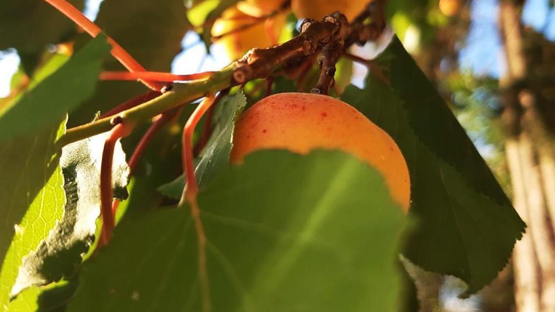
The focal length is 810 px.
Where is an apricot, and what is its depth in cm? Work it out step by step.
Location: (320, 132)
Endpoints: (244, 113), (404, 159)
Apparent size = √((404 − 244)² + (159 − 113)²) = 166 px
Real size ≈ 4.1 cm
Depth = focal length × real size ÷ apparent size = 810 × 4.1 ÷ 166 = 20.0 cm
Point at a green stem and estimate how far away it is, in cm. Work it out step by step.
Location: (155, 105)
Endpoints: (58, 141), (231, 75)
Apparent size = √((231 − 58)² + (141 − 75)²) = 185 px
Real size ≈ 4.8 cm
Depth = focal length × real size ÷ apparent size = 810 × 4.8 ÷ 185 = 21.0 cm
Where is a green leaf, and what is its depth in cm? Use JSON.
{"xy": [254, 287], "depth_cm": 15.0}
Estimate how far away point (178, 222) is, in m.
0.176
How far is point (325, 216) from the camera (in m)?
0.152
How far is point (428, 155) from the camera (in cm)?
26.7
